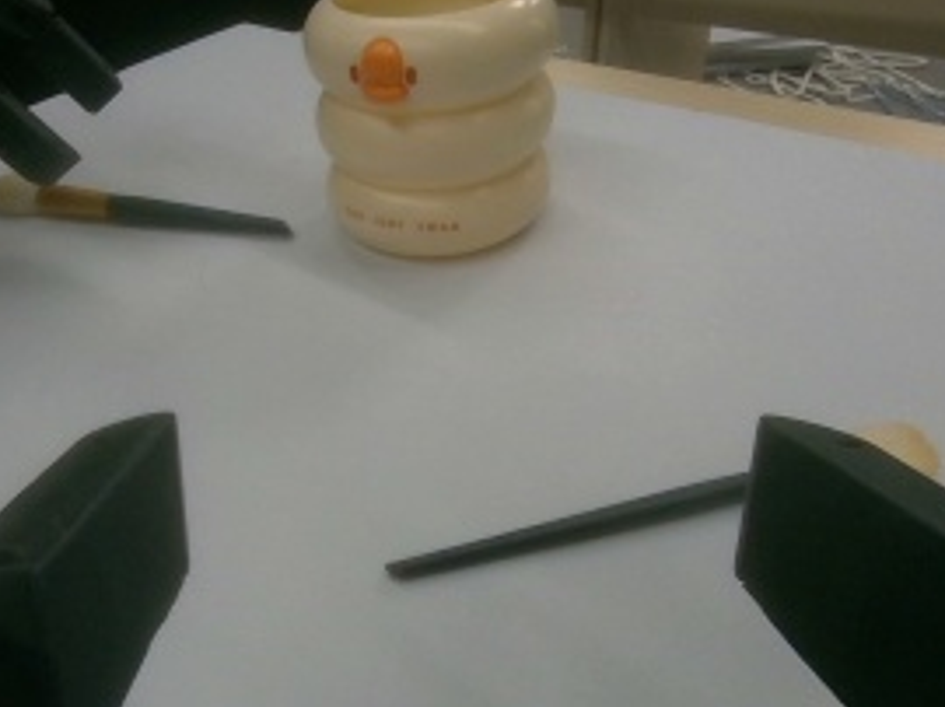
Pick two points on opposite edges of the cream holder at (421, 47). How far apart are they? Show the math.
Actual span ≈ 9.6 cm
Edge pixels: (306, 47), (554, 47)
Apparent span = 554 − 306 = 248 px
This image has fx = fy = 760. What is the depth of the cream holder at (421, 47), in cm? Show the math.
Depth = focal length × actual span / apparent span = 760 × 9.6 / 248 = 29.4 cm
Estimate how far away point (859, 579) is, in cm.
7.9
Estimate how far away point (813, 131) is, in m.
0.435
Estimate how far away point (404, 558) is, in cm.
21.6
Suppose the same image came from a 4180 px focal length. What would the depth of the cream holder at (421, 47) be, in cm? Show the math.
Depth = focal length × actual span / apparent span = 4180 × 9.6 / 248 = 161.8 cm
